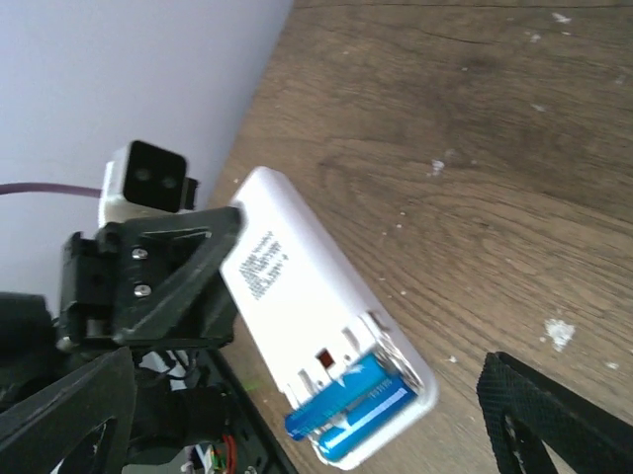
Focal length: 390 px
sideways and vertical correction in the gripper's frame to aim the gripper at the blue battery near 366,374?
Right: 0.6 inches, down: 1.1 inches
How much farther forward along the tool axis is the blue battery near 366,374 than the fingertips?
Approximately 1.2 inches
